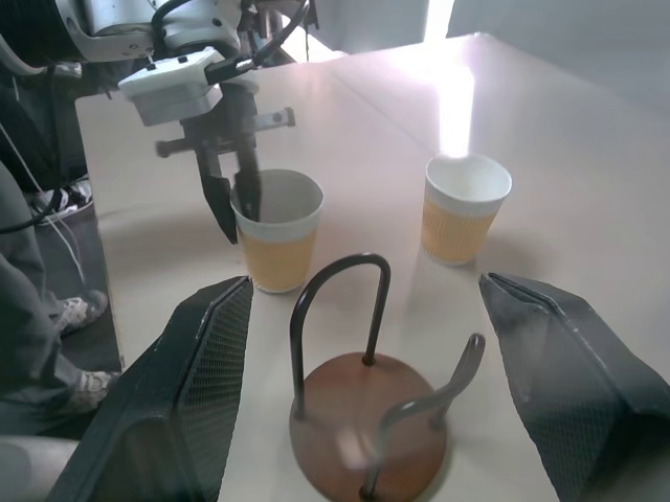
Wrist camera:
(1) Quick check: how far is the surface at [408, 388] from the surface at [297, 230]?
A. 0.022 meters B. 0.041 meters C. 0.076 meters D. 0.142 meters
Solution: D
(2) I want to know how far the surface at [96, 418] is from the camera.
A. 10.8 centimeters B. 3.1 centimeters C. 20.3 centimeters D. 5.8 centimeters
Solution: D
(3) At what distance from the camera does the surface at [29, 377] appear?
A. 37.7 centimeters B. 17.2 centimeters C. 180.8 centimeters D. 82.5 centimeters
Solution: D
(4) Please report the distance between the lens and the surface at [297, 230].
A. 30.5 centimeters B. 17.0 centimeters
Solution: A
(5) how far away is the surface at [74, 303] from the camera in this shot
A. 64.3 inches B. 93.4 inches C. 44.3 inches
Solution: C
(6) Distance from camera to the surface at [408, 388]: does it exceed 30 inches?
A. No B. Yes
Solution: A
